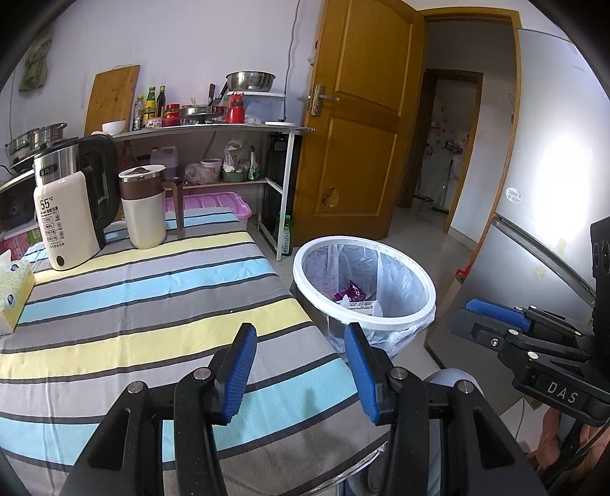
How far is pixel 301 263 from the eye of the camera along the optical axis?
1.211ft

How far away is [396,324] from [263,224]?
4.521 feet

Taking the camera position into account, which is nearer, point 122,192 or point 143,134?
point 122,192

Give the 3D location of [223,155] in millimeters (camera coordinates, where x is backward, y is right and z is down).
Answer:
(-1265, -484, -680)

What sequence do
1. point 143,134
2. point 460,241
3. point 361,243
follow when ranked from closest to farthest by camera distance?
point 361,243 < point 143,134 < point 460,241

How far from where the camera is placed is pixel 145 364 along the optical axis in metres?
0.180

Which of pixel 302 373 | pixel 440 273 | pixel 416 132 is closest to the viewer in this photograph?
pixel 302 373

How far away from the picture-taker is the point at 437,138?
2603 millimetres

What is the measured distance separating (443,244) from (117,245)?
2.435m

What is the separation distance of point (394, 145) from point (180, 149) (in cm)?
134.4

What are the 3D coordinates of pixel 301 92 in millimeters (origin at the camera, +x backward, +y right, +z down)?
(-1223, -2, -1131)

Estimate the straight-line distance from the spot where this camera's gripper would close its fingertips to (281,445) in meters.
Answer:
0.109

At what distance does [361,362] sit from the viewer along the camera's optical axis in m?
0.085

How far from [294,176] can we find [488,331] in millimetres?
1305

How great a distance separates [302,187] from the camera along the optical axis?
1276 millimetres

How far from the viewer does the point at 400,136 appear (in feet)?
4.301

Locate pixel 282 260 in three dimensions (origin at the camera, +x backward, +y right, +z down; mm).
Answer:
(-1329, -112, -32)

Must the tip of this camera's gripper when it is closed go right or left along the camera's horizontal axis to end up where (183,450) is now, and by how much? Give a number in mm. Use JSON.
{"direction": "left", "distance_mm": 30}

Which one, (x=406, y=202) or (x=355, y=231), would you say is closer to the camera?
(x=355, y=231)

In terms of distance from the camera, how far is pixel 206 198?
3.705 feet

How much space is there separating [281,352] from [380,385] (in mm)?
172

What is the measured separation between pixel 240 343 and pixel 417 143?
10.540ft

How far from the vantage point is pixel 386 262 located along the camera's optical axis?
460 mm

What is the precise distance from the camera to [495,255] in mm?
560

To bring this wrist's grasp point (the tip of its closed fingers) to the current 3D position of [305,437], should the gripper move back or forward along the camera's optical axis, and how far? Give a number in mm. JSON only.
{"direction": "forward", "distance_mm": 24}

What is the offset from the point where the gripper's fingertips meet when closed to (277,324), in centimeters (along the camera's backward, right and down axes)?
(-13.1, -2.8, 3.1)

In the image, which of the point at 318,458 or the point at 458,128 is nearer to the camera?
the point at 318,458
